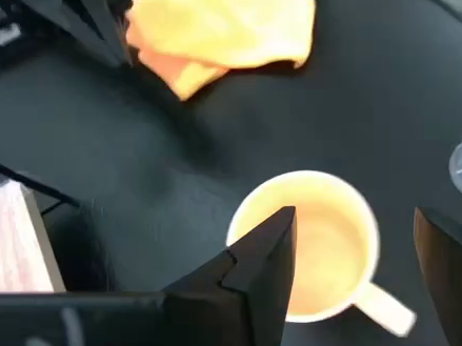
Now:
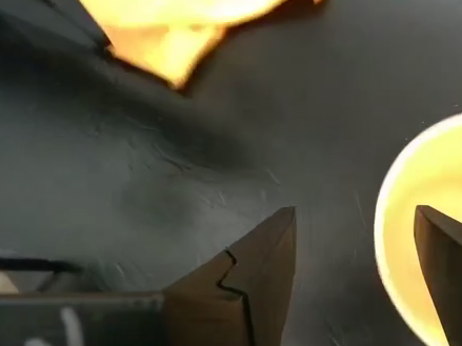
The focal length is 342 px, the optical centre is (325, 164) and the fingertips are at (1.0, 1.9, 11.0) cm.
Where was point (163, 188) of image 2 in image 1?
[153, 169]
